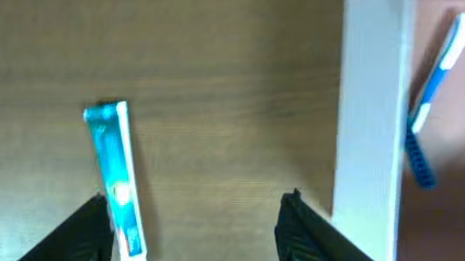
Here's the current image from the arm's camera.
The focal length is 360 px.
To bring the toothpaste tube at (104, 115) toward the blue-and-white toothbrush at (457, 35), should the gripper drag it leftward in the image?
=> no
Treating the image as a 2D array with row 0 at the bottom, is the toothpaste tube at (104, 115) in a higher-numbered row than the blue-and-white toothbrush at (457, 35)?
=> no
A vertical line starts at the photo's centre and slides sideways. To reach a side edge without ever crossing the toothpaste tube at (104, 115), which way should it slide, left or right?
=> right
